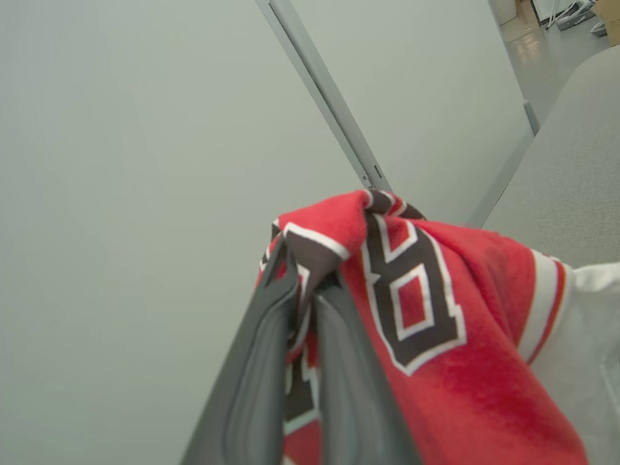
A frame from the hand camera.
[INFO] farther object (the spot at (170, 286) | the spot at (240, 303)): the spot at (240, 303)
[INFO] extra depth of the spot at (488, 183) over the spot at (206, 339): 56.2 cm
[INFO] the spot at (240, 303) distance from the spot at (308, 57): 51.7 cm
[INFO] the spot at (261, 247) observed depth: 57.8 cm
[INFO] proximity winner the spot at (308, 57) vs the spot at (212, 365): the spot at (212, 365)
